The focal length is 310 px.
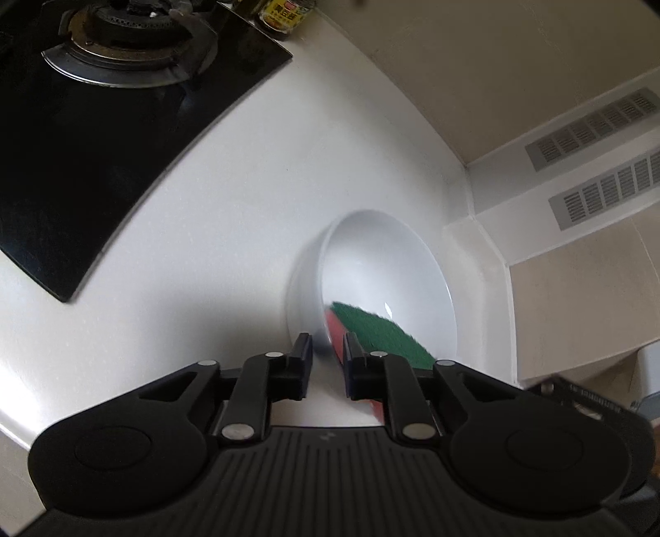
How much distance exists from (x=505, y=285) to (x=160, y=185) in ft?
1.780

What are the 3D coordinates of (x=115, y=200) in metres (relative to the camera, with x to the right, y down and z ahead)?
(-0.141, -0.048, 0.170)

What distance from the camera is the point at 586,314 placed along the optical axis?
1.152 feet

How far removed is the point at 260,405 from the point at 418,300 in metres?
0.213

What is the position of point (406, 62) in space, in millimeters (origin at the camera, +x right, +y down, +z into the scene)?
(140, -376, 455)

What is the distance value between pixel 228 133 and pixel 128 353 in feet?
0.686

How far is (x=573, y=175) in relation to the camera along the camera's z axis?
356 millimetres

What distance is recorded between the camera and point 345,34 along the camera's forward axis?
0.437 m

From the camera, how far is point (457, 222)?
1.637 feet

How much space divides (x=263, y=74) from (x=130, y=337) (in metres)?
0.333

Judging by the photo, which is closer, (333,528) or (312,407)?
(333,528)

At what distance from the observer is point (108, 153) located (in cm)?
17.1

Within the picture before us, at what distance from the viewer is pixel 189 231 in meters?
0.207

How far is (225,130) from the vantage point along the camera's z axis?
25.9 cm

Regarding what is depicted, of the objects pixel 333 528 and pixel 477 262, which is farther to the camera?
pixel 477 262

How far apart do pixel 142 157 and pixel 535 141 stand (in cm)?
57.5

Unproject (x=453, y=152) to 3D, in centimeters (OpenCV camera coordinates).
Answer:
(25.8, -24.5, 57.1)

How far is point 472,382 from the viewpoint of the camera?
81mm

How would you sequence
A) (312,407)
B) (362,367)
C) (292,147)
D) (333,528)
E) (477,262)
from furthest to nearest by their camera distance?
(477,262), (292,147), (312,407), (362,367), (333,528)

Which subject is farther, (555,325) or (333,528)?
(555,325)

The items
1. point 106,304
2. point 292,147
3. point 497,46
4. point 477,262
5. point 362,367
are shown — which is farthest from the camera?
point 477,262

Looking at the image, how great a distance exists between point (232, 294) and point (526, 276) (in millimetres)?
499

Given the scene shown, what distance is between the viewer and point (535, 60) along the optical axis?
369 mm
